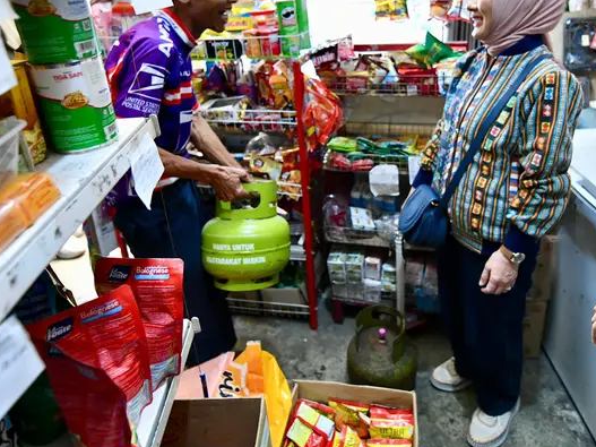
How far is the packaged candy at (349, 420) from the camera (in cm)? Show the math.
Opposite edges: (329, 405), (369, 431)
Physical span: about 17.7 cm
Apparent span = sqrt((369 - 329)^2 + (431 - 405)^2) = 48 px
Focal length: about 520 px
Depth = focal length * physical span / apparent span = 520 * 17.7 / 48 = 191.8 cm
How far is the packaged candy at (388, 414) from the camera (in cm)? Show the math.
Opposite edges: (369, 411), (413, 414)
Physical span: about 16.0 cm
Apparent span = sqrt((413 - 369)^2 + (414 - 411)^2) = 44 px
Depth = focal length * physical span / apparent span = 520 * 16.0 / 44 = 189.1 cm
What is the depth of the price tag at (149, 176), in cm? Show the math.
Opposite edges: (146, 135), (149, 209)
Physical span: about 13.6 cm
Apparent span = sqrt((149 - 146)^2 + (209 - 135)^2) = 74 px
Depth = focal length * physical span / apparent span = 520 * 13.6 / 74 = 95.6 cm
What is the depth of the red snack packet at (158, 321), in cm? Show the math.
Opposite edges: (154, 258), (154, 389)
Physical span: about 24.8 cm
Apparent span = 389 - 258 = 131 px
Depth = focal length * physical span / apparent span = 520 * 24.8 / 131 = 98.4 cm
